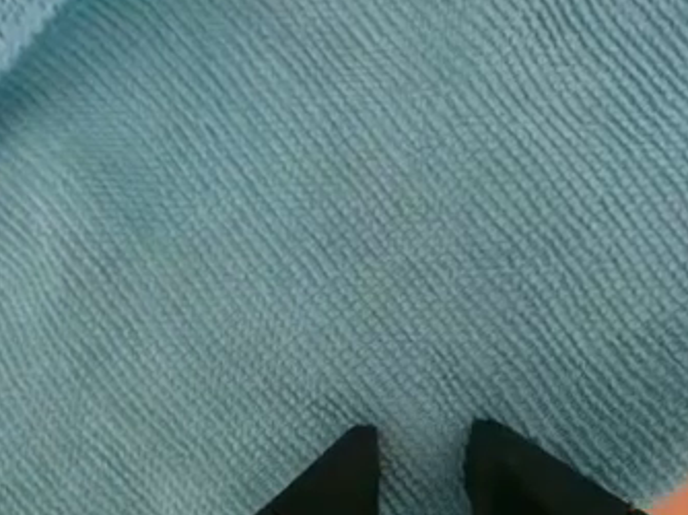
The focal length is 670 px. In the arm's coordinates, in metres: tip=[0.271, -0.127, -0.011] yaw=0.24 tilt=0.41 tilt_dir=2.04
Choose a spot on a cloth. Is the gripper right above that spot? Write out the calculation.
Cloth: at (419, 450)
Going straight down, the gripper lands at: (424, 458)
Gap right in the picture: about 0.000 m
Gap up in the picture: about 0.002 m
Picture right, in the arm's axes = (cos(yaw), sin(yaw)) = (cos(0.24), sin(0.24)) = (0.971, 0.238)
Picture up, in the arm's axes = (-sin(yaw), cos(yaw)) = (-0.238, 0.971)
Move = gap right * picture right + gap up * picture up = 0.000 * (0.971, 0.238) + 0.002 * (-0.238, 0.971) = (0.000, 0.002) m
Target = tip + move = (0.271, -0.127) + (0.000, 0.002) = (0.271, -0.125) m
Distance to move = sqrt(0.000^2 + 0.002^2) = 0.002 m
Lined up (within 0.02 m)? 0.002 < 0.02, so yes
